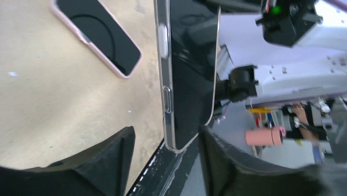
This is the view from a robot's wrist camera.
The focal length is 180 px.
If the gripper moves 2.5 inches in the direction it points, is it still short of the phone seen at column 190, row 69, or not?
no
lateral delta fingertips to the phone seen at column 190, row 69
0.7 inches to the right
